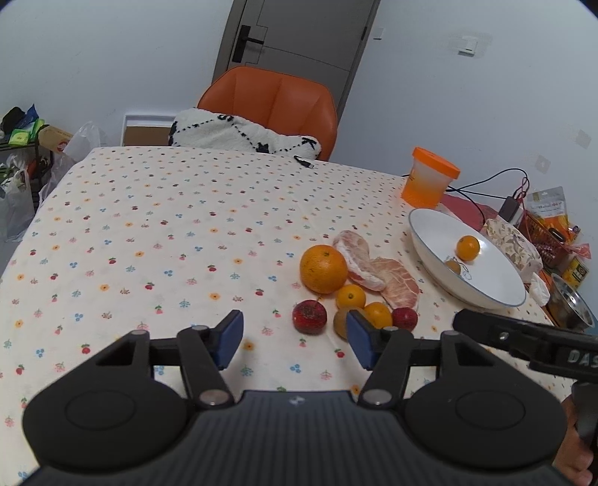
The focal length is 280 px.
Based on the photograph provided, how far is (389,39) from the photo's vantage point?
1259mm

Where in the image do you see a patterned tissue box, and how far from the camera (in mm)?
(511, 243), 414 mm

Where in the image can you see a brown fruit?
(453,265)

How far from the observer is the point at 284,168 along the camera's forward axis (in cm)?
47.2

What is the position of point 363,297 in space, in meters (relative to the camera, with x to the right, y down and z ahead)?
(0.056, 0.039, 0.225)

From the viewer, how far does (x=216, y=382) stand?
0.067 meters

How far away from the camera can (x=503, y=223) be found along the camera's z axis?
17.52 inches

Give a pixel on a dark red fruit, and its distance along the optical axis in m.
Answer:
(309, 317), 0.197 m

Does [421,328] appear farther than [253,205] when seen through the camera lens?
No

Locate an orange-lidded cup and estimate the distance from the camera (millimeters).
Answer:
[430, 183], 476 millimeters

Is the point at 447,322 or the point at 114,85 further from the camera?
the point at 114,85

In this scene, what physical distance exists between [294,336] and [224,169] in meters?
0.299

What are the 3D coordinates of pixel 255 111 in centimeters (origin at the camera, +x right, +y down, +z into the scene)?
(-14.2, -48.4, 88.3)

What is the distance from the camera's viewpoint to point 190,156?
0.415 metres

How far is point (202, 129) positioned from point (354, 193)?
0.544m

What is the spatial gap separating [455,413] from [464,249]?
1.247 feet

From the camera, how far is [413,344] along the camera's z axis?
9.3 centimetres

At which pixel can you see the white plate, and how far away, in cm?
(493, 278), 34.6 cm

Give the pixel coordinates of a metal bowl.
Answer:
(571,307)

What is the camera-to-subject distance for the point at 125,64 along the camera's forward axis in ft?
3.520

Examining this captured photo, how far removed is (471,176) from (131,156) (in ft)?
3.797

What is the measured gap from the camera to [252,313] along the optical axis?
20.6cm

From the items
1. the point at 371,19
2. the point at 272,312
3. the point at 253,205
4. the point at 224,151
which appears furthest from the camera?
the point at 371,19
